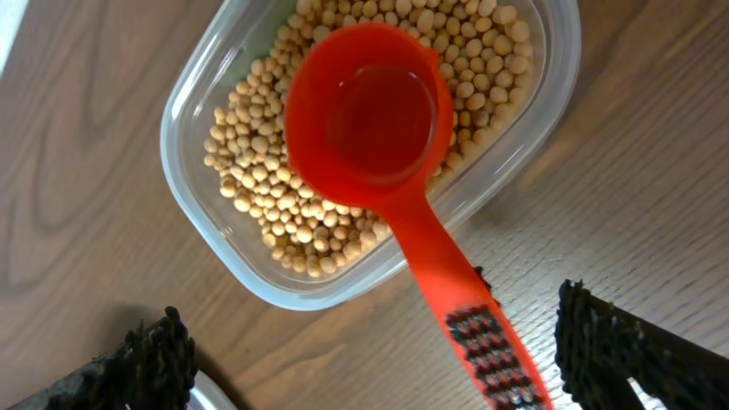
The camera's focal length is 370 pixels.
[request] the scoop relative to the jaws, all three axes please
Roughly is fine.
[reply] 0 cm to the right / 4 cm up / 8 cm forward
